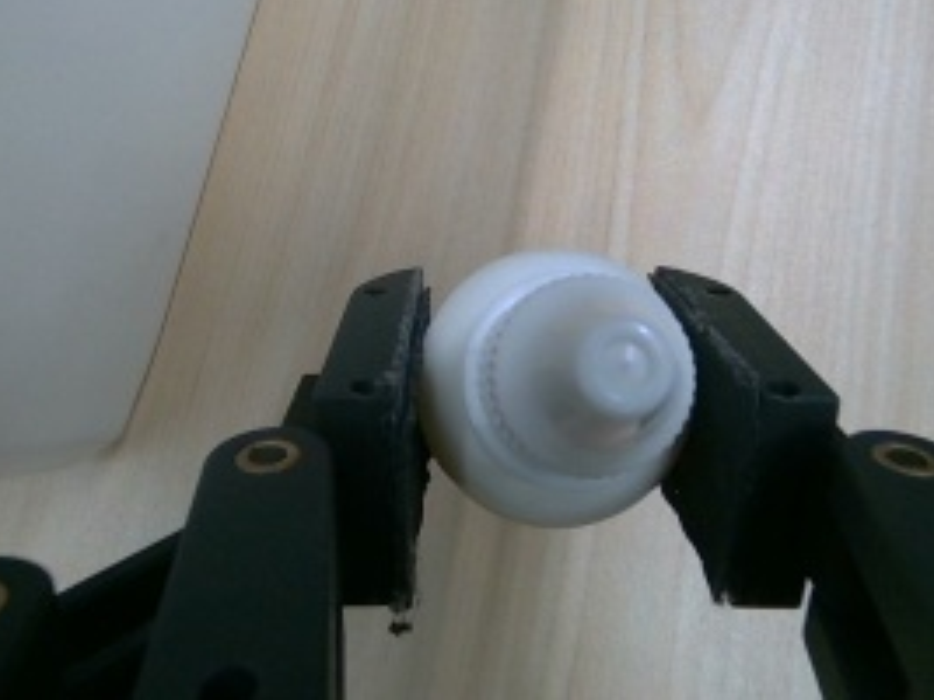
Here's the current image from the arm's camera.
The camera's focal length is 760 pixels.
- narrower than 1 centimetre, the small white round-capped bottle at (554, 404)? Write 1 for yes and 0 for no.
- 0
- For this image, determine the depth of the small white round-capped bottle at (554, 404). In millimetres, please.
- approx. 79 millimetres
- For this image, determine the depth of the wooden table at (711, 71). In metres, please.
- approx. 0.164 metres
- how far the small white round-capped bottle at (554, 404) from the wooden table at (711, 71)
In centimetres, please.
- approx. 11.2 centimetres
